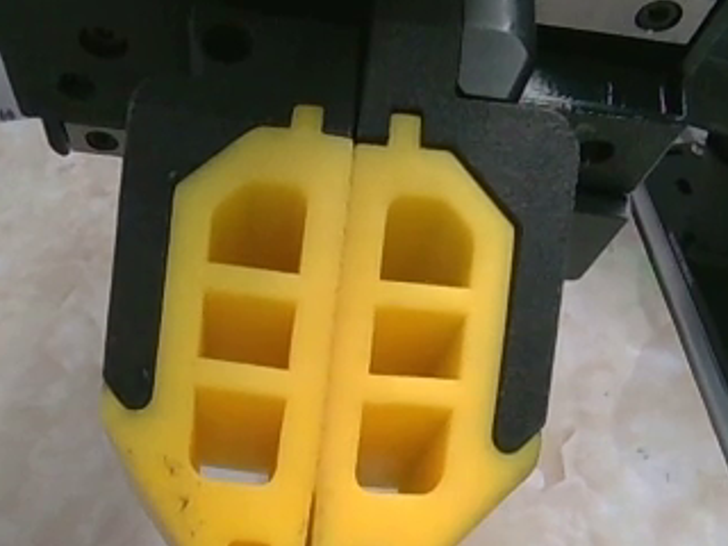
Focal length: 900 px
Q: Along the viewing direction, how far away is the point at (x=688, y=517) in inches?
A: 13.9 inches, roughly.
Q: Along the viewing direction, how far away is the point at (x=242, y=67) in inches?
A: 4.3 inches or so.
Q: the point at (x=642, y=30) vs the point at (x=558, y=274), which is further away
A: That would be the point at (x=642, y=30).
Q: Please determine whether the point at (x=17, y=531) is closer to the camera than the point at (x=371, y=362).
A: no
